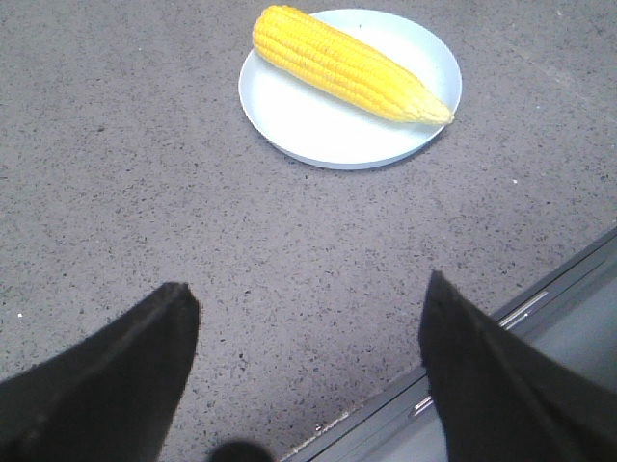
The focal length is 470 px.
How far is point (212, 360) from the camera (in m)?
0.290
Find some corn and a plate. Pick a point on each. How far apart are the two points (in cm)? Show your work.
Corn: at (296, 42), depth ≈ 37.6 cm
Plate: at (318, 129), depth ≈ 38.2 cm
Gap across the image ≈ 7.0 cm
Depth gap = 38.2 - 37.6 = 0.6 cm
Distance = √(gap across the image² + depth gap²) = √(7.0² + 0.6²) = 7.0 cm
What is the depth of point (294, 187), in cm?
35.8
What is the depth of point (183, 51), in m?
0.452
